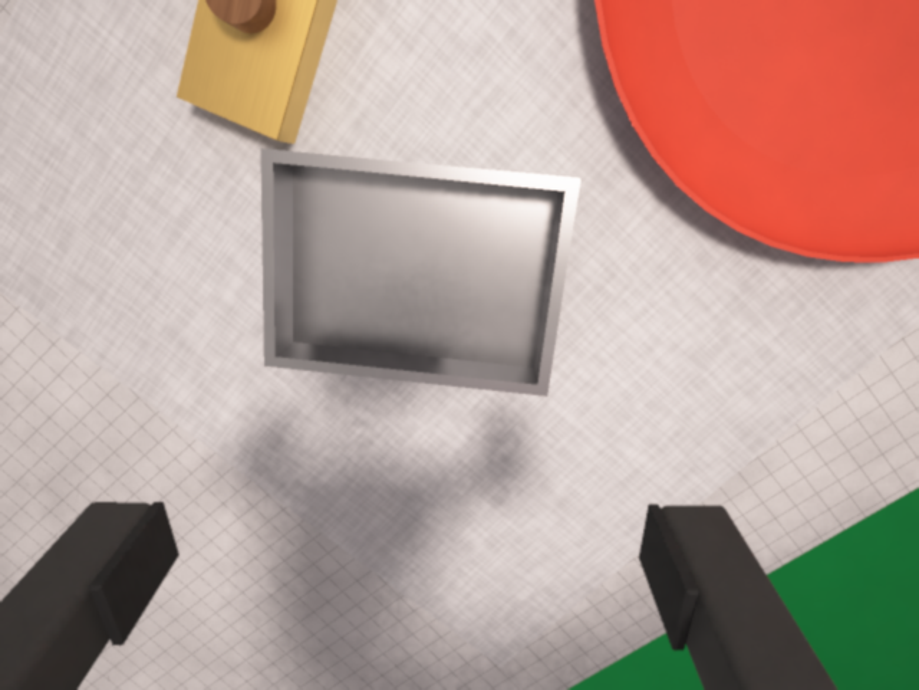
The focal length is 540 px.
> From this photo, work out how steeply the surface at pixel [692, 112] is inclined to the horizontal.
19 deg
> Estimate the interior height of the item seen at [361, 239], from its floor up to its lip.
3 cm
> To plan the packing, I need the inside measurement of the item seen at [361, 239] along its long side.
13 cm
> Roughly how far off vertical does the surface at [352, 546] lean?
89 deg
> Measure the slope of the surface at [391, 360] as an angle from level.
89 deg
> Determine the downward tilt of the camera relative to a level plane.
73 deg
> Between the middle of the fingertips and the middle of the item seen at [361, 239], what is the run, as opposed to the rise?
3 cm
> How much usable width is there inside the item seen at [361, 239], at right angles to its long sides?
9 cm
